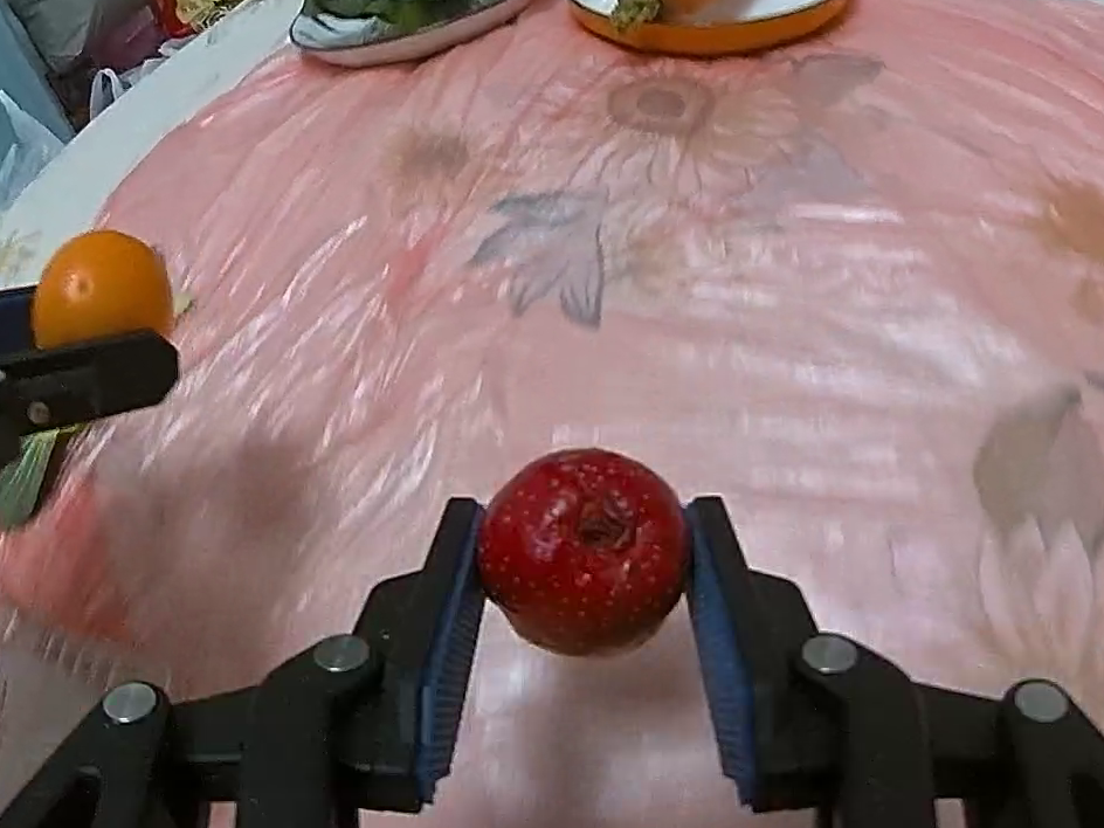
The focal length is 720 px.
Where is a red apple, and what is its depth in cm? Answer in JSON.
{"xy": [584, 552], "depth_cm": 9.7}
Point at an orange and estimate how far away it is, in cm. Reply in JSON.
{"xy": [102, 287], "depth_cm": 14.4}
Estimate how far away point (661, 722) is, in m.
0.150
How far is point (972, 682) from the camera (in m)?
0.140
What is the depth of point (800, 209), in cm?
25.5
